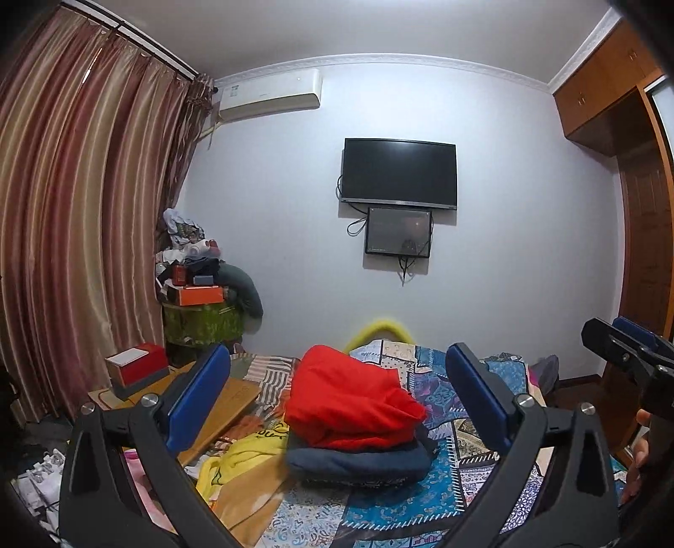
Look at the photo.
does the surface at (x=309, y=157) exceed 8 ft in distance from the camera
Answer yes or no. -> No
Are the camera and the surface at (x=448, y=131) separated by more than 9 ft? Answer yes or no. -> No
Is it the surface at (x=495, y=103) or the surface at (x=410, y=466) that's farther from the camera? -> Probably the surface at (x=495, y=103).
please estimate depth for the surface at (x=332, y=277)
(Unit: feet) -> Approximately 5.3 ft.
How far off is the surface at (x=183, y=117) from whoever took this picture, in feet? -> 4.8 ft or so.
